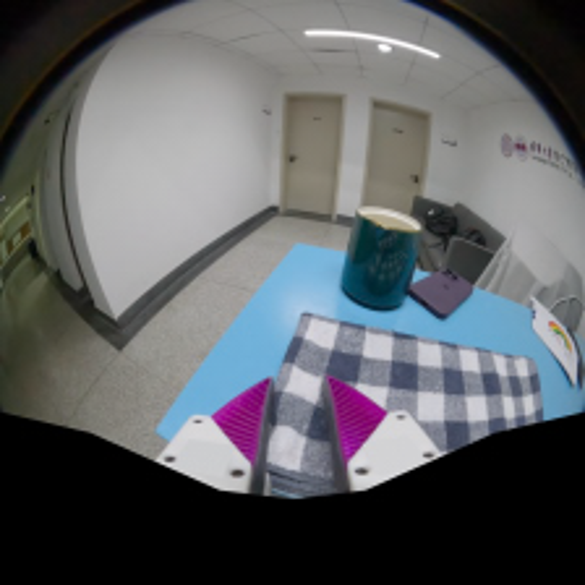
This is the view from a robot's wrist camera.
Please tell me the depth of point (225,163) as seen from the camera. Give it in feet.
7.3
Please tell me the depth of point (184,317) as seen from the camera. Give it in feet.
5.2
Please tell me the depth of point (421,259) as seen from the camera. Give it in feet.
7.3
Please tell me the depth of point (382,158) as seen from the camera. Give it in feet.
9.4
Please tell me the depth of point (424,168) as seen from the camera. Give it in feet.
8.7
Please tell me the depth of point (348,137) as seen from the camera. Give it in feet.
9.1
